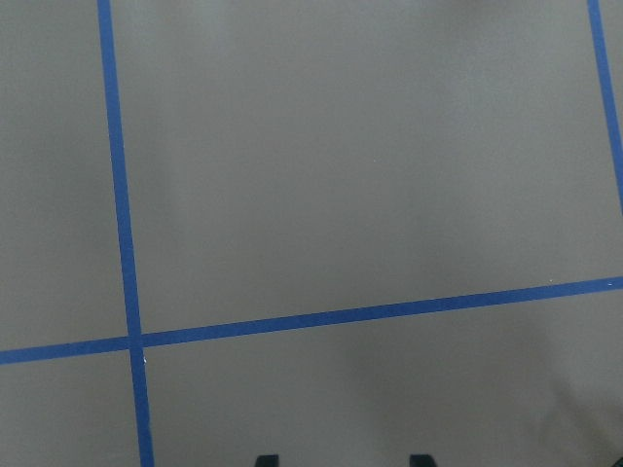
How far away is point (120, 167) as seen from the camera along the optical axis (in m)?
0.35

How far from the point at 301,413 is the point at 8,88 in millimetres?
340

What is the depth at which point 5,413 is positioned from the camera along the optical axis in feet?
1.11

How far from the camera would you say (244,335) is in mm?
349

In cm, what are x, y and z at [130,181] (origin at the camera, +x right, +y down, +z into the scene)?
(-14.0, -4.2, 35.1)

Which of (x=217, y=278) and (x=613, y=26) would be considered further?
(x=613, y=26)

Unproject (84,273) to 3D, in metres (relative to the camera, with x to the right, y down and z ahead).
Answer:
(-0.174, 0.029, 0.345)

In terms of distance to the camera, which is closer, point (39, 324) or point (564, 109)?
point (39, 324)

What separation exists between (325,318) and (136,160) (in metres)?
0.19

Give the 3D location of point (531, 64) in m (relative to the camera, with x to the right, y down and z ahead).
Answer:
(0.181, -0.141, 0.371)

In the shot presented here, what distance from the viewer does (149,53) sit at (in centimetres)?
35.7

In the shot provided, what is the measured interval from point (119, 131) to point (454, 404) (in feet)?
1.11

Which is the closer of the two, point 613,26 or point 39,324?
point 39,324

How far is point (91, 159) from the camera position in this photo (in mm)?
350

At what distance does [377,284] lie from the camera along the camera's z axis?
356 mm

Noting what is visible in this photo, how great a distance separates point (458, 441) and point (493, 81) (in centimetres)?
28.9

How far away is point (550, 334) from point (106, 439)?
0.35m

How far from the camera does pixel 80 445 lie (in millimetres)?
339

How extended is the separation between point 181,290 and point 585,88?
0.37 metres

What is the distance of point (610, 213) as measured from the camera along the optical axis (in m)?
0.37

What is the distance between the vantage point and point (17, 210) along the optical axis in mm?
345
